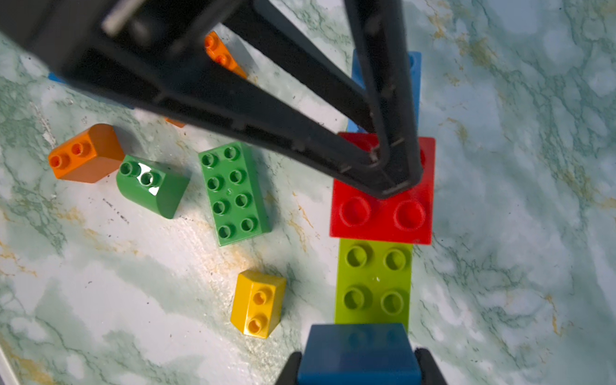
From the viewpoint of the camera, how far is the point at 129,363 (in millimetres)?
246

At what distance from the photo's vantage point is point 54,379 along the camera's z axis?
0.831ft

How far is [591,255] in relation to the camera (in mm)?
198

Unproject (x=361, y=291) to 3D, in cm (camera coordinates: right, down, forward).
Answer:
(1.9, 3.1, 10.4)

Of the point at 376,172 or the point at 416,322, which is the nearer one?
the point at 376,172

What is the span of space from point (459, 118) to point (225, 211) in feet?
0.590

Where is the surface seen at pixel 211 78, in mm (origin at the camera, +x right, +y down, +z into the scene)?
(-20, -23, 70)

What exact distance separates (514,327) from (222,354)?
20.9cm

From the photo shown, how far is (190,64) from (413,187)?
0.205 ft

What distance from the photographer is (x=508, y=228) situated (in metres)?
0.209

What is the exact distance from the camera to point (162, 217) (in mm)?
239

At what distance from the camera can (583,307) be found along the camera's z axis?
19.7cm

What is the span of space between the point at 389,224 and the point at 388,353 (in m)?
0.035

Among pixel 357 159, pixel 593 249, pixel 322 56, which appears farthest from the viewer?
pixel 593 249

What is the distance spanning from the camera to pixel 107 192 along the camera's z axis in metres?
0.260

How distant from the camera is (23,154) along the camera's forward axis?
273 millimetres

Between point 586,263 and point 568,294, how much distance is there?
2.4 centimetres

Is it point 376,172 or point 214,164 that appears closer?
point 376,172

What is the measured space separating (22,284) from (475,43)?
383mm

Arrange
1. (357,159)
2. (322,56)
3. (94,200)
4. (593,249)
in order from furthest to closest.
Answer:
(94,200)
(593,249)
(322,56)
(357,159)

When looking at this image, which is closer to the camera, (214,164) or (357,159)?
(357,159)

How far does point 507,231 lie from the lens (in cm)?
20.9

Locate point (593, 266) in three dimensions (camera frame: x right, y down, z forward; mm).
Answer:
(203, 49, 197)
